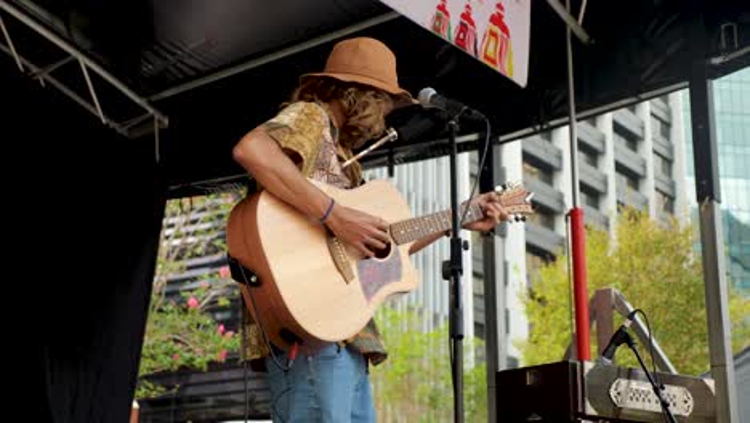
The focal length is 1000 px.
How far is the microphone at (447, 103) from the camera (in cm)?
315.8
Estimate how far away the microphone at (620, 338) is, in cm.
356.4
